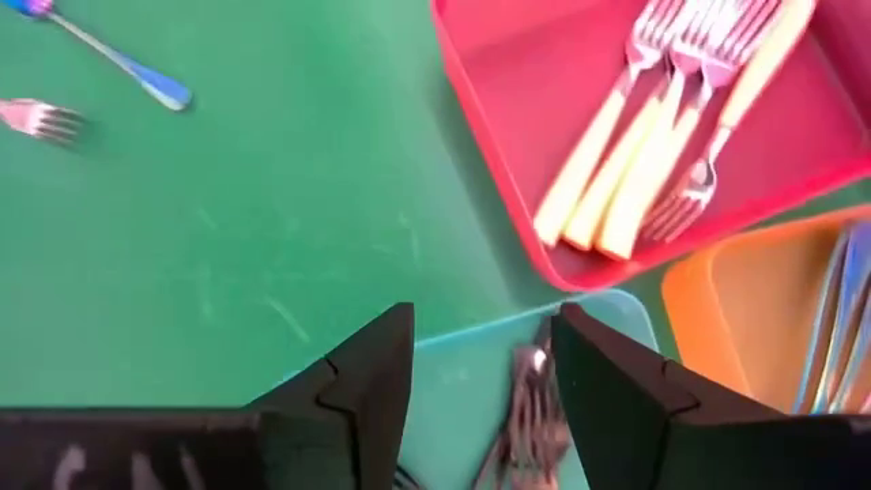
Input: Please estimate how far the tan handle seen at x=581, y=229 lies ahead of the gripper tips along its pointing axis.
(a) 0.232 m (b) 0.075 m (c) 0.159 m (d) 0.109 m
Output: c
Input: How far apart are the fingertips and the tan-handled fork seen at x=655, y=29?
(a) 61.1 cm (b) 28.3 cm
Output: b
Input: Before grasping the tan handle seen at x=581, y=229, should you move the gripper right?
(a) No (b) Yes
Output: b
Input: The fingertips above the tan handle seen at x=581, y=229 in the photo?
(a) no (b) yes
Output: a
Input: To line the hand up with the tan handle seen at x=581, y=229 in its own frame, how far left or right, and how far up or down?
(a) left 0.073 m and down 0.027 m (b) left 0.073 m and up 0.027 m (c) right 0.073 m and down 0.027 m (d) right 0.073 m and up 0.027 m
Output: c
